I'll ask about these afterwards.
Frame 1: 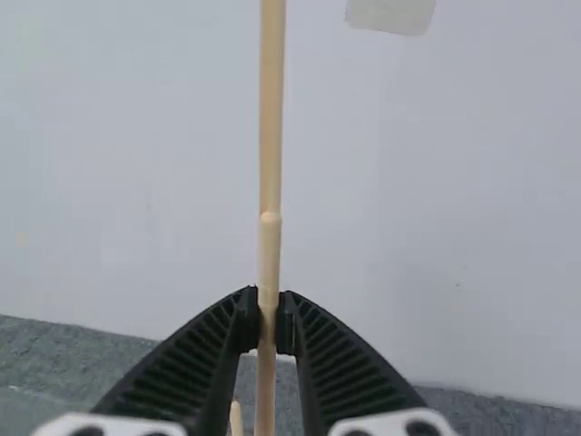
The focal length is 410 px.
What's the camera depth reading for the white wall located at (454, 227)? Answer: 344 millimetres
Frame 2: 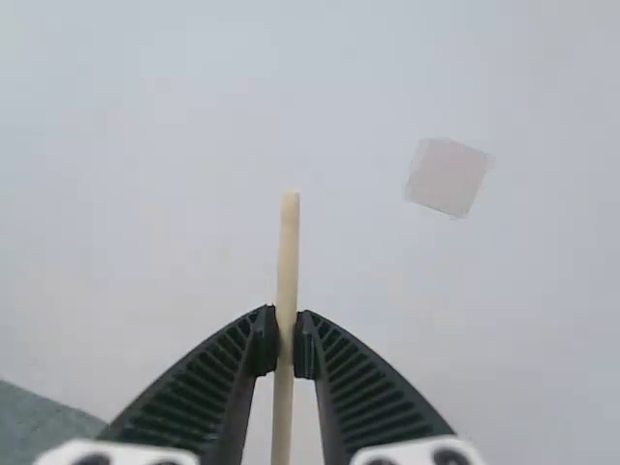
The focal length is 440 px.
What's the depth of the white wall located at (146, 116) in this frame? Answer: 412 millimetres
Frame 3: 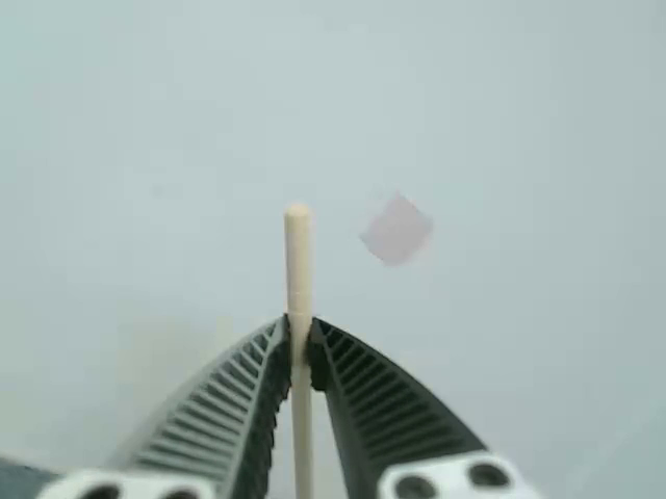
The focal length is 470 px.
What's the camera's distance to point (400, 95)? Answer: 386 millimetres
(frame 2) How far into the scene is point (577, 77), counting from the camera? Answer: 342 millimetres
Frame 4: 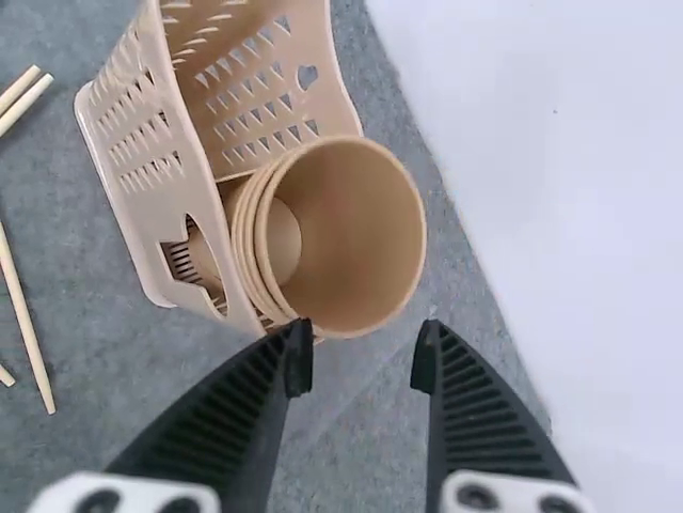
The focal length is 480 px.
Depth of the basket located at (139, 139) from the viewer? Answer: 216 millimetres
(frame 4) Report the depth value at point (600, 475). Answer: 638 millimetres
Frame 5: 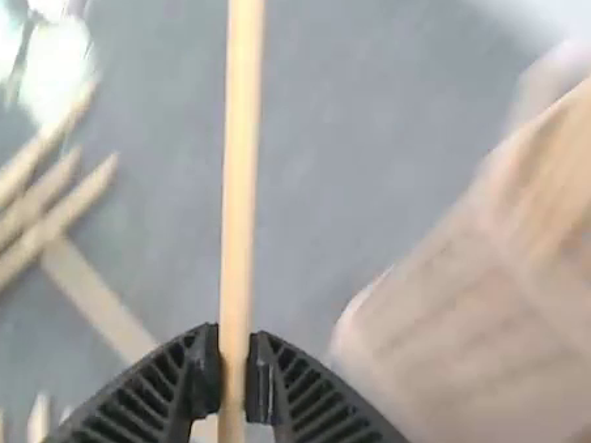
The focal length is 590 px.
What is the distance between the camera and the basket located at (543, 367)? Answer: 188 millimetres
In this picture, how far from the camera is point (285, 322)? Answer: 317 millimetres
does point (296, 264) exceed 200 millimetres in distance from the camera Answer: Yes
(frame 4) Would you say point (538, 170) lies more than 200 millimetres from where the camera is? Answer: Yes
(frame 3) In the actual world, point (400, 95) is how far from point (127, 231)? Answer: 243 millimetres
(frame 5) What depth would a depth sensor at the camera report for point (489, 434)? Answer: 233 millimetres
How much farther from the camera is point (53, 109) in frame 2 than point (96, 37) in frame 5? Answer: 62 millimetres
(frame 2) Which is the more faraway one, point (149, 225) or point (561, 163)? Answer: Point (149, 225)
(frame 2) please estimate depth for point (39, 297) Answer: 479 millimetres
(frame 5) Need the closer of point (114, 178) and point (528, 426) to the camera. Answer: Point (528, 426)
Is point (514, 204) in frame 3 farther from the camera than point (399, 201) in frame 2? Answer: Yes
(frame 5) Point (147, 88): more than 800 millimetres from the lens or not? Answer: No
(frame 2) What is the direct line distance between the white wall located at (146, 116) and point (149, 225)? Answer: 104 millimetres
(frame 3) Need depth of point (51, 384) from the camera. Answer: 395 millimetres
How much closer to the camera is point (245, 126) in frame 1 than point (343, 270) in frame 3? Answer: 106 millimetres
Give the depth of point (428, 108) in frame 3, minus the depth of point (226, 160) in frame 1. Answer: 55 millimetres
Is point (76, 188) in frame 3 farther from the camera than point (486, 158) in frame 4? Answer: No
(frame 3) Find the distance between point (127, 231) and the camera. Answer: 364 millimetres
